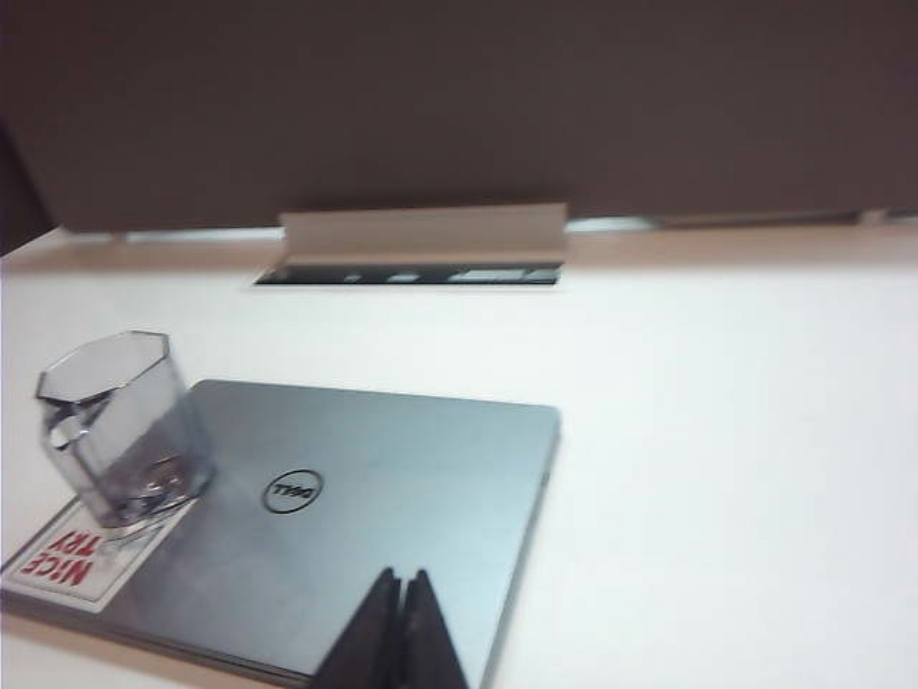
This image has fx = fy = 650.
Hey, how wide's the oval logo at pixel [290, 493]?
4.0 centimeters
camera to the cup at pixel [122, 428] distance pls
39.0 centimeters
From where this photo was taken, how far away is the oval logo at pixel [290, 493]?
43.9 centimeters
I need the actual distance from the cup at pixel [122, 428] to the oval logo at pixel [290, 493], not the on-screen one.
11.1 centimeters
